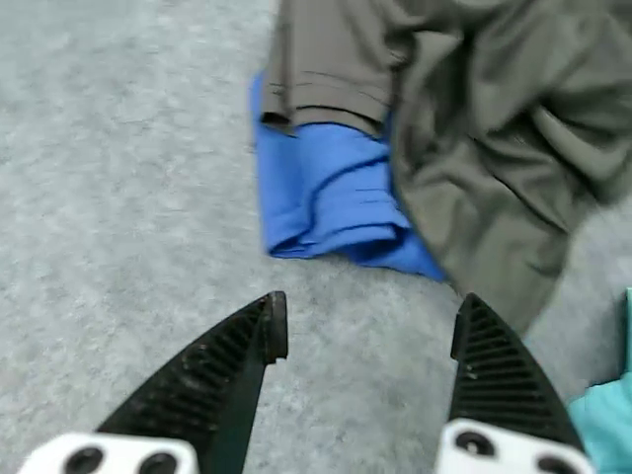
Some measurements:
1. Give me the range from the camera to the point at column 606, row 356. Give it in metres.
0.246m
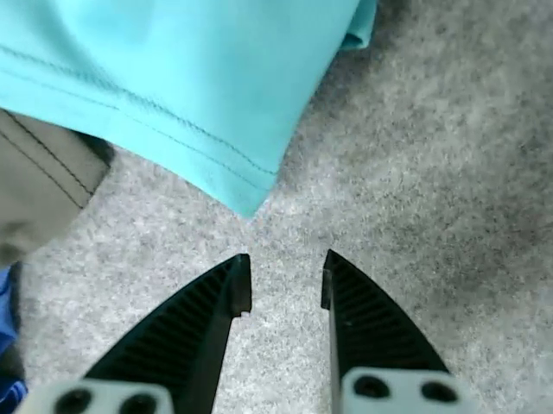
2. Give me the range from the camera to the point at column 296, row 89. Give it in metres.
0.114m
